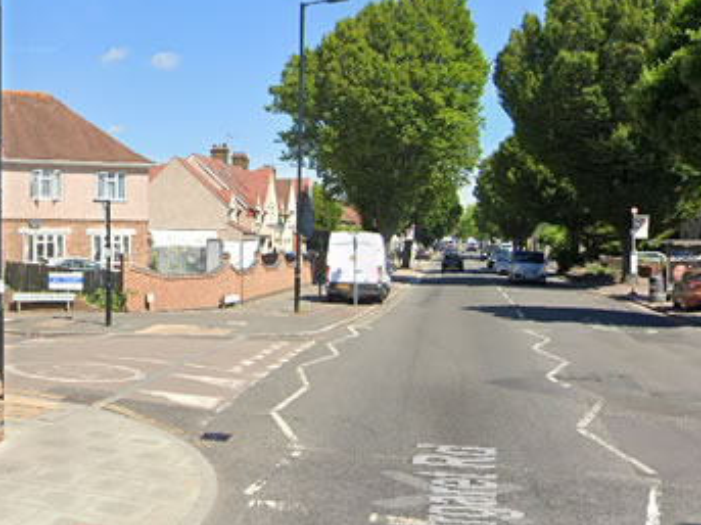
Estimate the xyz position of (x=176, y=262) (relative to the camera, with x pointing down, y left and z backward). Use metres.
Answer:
(0.00, 7.05, -32.97)

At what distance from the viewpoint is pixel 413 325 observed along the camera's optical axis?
23243 mm

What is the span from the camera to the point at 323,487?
7.62m

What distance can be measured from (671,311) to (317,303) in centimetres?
1268

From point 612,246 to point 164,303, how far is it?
40.5m

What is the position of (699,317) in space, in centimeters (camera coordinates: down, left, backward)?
(172, -1083, -2625)

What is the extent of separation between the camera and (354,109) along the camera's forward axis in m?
45.2

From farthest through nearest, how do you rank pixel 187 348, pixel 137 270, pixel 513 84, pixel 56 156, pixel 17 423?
pixel 513 84 → pixel 56 156 → pixel 137 270 → pixel 187 348 → pixel 17 423

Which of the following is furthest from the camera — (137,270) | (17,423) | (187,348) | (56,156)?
(56,156)

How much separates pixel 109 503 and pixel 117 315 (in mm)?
18782

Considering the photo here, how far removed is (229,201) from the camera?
54.0 metres

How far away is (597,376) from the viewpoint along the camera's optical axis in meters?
14.4

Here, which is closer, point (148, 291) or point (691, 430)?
point (691, 430)

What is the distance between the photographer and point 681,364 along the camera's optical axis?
636 inches

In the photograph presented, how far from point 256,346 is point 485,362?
5406mm

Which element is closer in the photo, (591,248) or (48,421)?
(48,421)

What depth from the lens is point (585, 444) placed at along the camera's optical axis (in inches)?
372

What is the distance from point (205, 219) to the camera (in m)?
53.0

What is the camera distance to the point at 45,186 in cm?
3513

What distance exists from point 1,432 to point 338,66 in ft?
129

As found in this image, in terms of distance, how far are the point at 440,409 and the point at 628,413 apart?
2.51m

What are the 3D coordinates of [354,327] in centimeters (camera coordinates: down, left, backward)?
(185, -10, -2327)

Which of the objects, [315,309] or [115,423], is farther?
[315,309]
